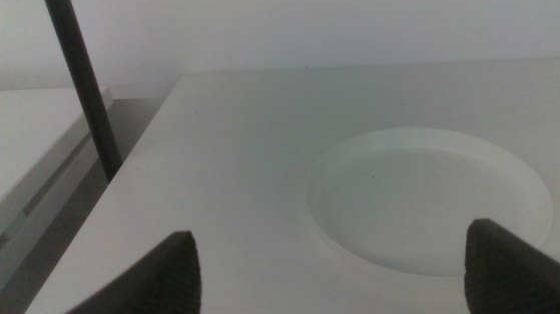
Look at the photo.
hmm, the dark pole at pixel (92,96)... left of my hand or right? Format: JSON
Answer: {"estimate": "left"}
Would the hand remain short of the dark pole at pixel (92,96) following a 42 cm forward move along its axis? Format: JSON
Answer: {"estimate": false}
